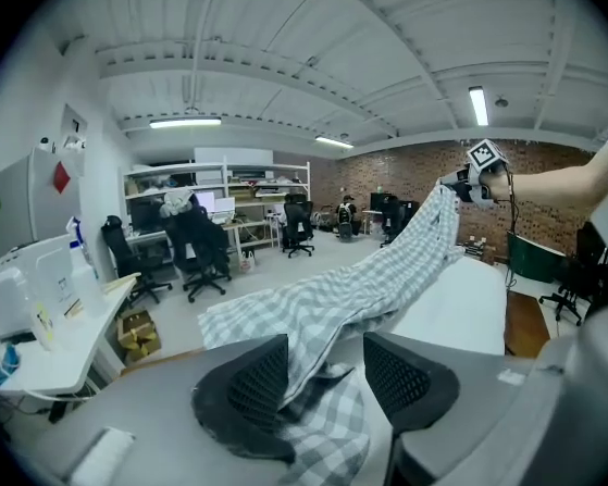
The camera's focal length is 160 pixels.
What depth does the camera see point x=209, y=142 at? Answer in metres.
Approximately 3.07 m.
What depth does the camera see point x=451, y=186 at? Answer in metres.
Approximately 0.35 m.
What depth does the camera see point x=332, y=241 at? Answer in metres.
Approximately 4.00 m.
What depth does the camera see point x=321, y=138 at? Answer in metres.
Approximately 3.38 m.
What depth does the camera see point x=426, y=135 at? Answer in metres.
Approximately 2.73 m.
